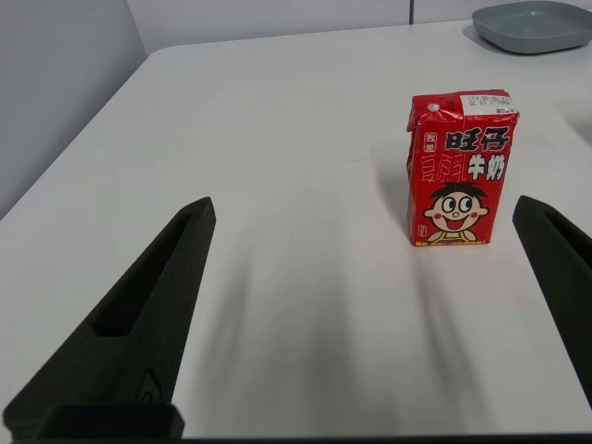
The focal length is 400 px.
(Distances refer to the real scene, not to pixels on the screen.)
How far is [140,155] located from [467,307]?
0.992ft

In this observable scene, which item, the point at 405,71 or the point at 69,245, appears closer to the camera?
the point at 69,245

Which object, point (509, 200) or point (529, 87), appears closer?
point (509, 200)

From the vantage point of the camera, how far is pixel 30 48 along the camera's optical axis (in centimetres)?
38.7

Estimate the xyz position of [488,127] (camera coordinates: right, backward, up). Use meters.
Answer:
(0.092, -0.181, 0.045)

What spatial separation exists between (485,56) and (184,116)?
344 millimetres

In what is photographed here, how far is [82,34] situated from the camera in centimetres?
46.9

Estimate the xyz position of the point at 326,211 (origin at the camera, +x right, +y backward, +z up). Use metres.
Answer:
(0.022, -0.275, 0.007)

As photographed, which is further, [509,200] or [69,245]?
[69,245]

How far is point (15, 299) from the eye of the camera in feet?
0.84

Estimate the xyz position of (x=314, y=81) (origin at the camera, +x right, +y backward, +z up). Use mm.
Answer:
(22, -445, 156)

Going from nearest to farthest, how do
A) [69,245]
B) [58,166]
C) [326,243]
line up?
[326,243], [69,245], [58,166]

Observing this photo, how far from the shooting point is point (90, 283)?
25.6cm

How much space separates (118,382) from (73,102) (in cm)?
45.3

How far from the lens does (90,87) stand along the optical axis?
477mm

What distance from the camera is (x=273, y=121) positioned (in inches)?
15.16

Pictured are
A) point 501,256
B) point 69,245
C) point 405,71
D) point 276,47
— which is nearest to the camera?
point 501,256

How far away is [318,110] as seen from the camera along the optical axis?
0.39 meters

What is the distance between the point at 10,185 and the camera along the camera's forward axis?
0.35 m

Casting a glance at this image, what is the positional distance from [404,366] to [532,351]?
61 mm

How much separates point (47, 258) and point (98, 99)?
0.28 metres

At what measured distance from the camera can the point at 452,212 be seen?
0.709ft

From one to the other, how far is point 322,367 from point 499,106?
150mm
